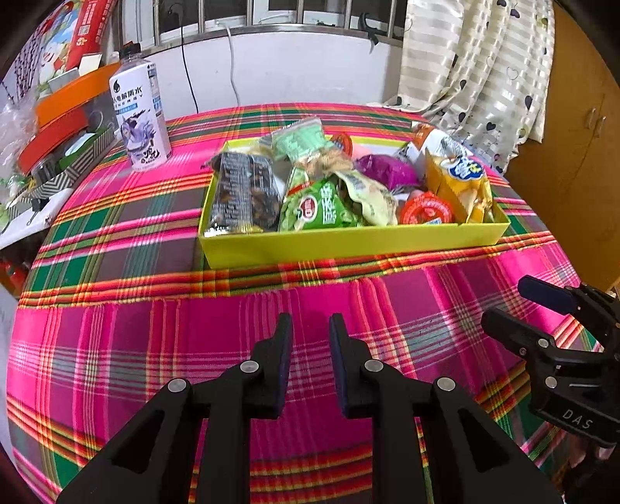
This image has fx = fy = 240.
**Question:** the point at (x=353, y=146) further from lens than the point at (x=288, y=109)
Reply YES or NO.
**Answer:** NO.

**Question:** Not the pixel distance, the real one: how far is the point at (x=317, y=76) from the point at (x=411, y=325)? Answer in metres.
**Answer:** Approximately 0.725 m.

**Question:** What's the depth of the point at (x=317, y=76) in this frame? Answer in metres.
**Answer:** Approximately 0.557 m.

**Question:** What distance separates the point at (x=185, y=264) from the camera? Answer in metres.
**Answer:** Approximately 0.165 m.

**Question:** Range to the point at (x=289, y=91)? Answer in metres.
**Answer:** Approximately 0.586 m.

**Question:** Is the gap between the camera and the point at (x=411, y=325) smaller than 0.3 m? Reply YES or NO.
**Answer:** YES.

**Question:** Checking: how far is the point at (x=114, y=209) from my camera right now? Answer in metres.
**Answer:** Approximately 0.207 m.

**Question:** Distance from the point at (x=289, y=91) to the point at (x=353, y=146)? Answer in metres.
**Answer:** Approximately 0.530 m.

